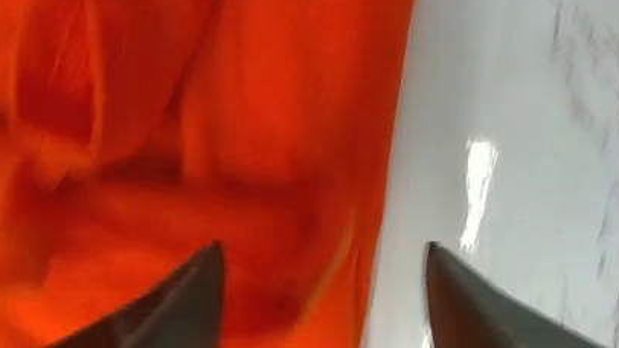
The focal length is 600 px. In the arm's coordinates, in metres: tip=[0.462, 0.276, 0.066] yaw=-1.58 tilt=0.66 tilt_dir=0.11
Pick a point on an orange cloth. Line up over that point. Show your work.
Orange cloth: pixel (128, 23)
Where the gripper would land: (332, 229)
Offset right in the picture ≈ -0.050 m
Offset up in the picture ≈ 0.060 m
Picture right, in the arm's axes = (cos(yaw), sin(yaw)) = (cos(-1.58), sin(-1.58)) = (-0.009, -1.000)
Picture up, in the arm's axes = (-sin(yaw), cos(yaw)) = (1.000, -0.009)
Move = offset right * picture right + offset up * picture up = -0.050 * (-0.009, -1.000) + 0.060 * (1.000, -0.009) = (0.060, 0.049) m
New position = tip + move = (0.462, 0.276) + (0.060, 0.049) = (0.522, 0.325) m
Length of the move = sqrt(0.060^2 + 0.049^2) = 0.077 m
Lined up before moving (within 0.02 m)? 0.077 >= 0.02, so no
